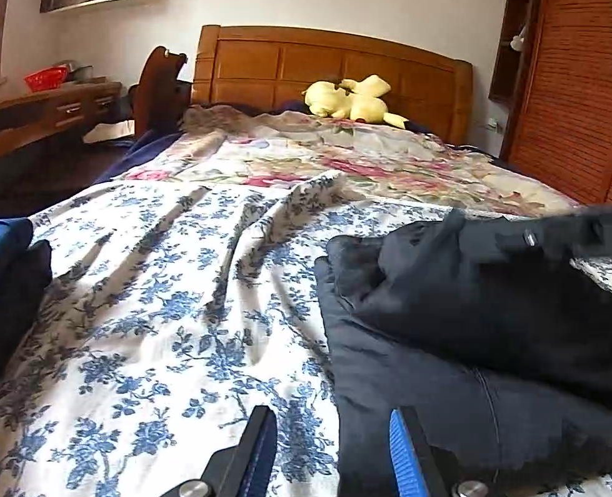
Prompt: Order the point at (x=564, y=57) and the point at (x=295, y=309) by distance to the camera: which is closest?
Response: point at (x=295, y=309)

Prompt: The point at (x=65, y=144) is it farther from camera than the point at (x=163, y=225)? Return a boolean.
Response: true

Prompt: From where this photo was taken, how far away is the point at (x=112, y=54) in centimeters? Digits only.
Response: 172.1

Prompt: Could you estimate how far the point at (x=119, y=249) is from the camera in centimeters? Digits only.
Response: 46.2

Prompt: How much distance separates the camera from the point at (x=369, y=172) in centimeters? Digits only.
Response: 107.2

